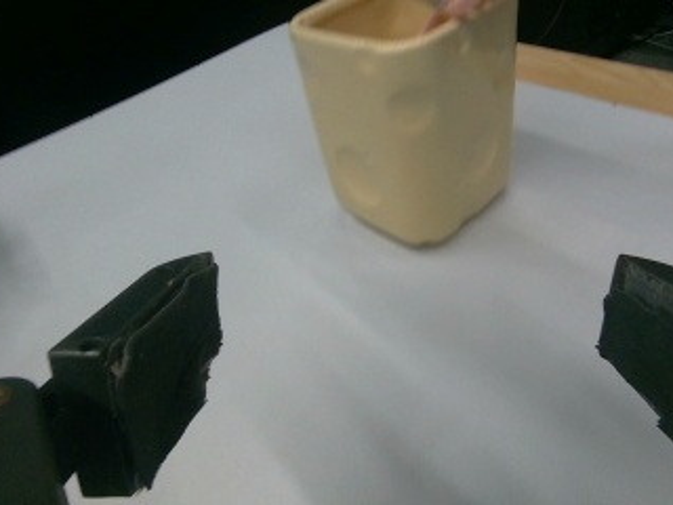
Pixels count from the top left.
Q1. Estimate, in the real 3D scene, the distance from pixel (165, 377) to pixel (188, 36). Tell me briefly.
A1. Just about 99.5 centimetres.

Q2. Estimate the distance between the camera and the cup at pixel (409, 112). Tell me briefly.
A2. Maybe 18.0 centimetres.

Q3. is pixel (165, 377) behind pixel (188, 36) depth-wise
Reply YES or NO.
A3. NO

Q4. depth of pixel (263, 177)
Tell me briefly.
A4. Looks like 32.3 centimetres.

